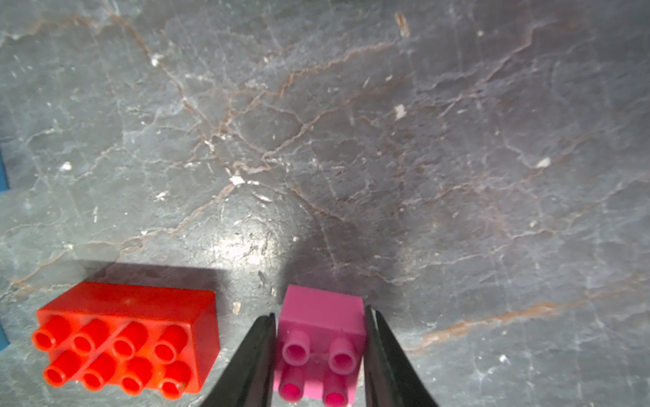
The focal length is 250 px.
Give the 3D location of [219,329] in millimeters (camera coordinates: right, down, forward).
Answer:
(-49, 54, 117)

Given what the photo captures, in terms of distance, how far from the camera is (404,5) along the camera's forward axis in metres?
0.077

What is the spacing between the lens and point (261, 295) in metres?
0.110

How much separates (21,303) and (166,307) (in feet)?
0.282

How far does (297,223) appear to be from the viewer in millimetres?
100

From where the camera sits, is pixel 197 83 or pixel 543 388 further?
pixel 543 388

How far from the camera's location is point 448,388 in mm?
119

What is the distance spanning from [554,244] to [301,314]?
0.097 m

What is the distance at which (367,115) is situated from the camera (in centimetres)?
8.7

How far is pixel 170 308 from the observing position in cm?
10.0

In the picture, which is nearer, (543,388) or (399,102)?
(399,102)

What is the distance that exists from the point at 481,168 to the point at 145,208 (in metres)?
0.131

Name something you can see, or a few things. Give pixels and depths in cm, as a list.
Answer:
- short pink brick [322, 363]: 8.8 cm
- red brick [129, 340]: 9.2 cm

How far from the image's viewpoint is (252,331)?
0.085 meters

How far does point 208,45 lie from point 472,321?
14.2cm

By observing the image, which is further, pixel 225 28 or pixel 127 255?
pixel 127 255

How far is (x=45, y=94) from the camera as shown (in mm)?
90

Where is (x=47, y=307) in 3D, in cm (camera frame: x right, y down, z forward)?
(-11.0, 3.8, 9.7)
